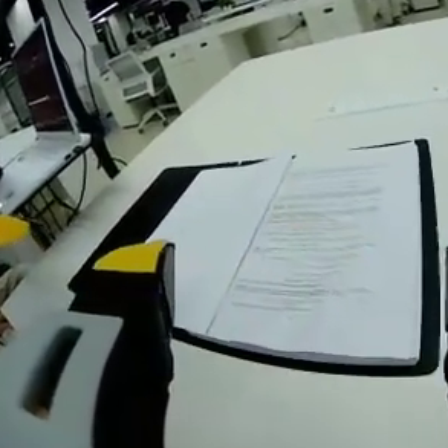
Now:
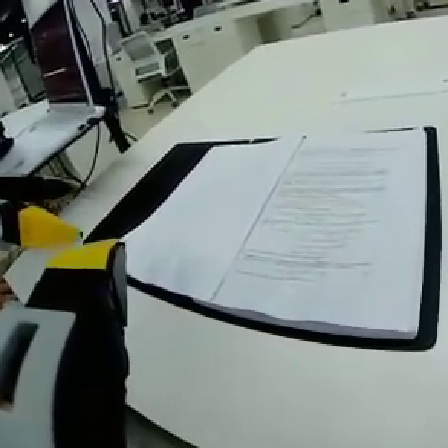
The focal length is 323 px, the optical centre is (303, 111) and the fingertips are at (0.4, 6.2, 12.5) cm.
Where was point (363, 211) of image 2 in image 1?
[358, 234]
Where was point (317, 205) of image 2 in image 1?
[310, 230]
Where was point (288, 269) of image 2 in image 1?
[283, 299]
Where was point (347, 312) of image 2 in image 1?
[345, 340]
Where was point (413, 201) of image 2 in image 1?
[408, 219]
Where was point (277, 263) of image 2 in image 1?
[272, 293]
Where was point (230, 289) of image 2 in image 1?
[224, 322]
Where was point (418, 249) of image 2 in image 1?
[415, 271]
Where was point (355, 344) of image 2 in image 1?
[354, 373]
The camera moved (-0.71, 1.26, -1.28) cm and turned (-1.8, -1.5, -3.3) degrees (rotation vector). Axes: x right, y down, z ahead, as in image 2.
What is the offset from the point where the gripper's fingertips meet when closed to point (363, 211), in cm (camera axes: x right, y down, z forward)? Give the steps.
Match in image 1: (358, 234)
Lens distortion: too large to triangulate
Depth by eye ~ 32.2 cm
Right of the camera ~ 6.3 cm
Down from the camera ~ 10.4 cm
From the fingertips = (right, down, depth) - fingertips = (6.3, 10.4, 32.2) - (0.4, 6.2, 12.5) = (5.9, 4.2, 19.7) cm
Between the fingers? no
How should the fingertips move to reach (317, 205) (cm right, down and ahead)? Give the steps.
Match in image 1: (310, 230)
Lens distortion: too large to triangulate
Depth by eye ~ 35.1 cm
Right of the camera ~ 1.6 cm
Down from the camera ~ 10.5 cm
From the fingertips = (right, down, depth) - fingertips = (1.6, 10.5, 35.1) - (0.4, 6.2, 12.5) = (1.2, 4.3, 22.6) cm
Between the fingers? no
